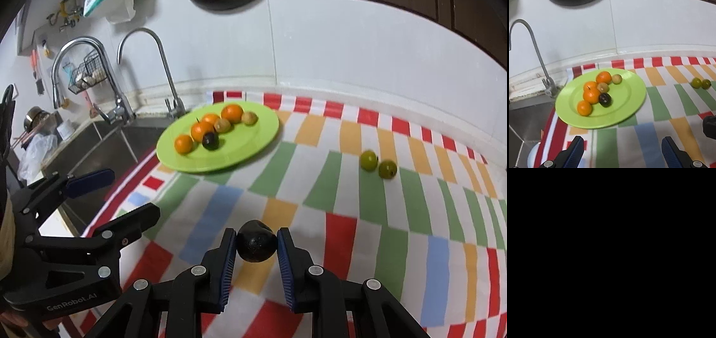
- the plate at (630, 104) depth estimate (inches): 10.4
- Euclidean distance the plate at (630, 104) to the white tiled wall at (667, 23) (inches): 12.4
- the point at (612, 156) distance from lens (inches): 7.4
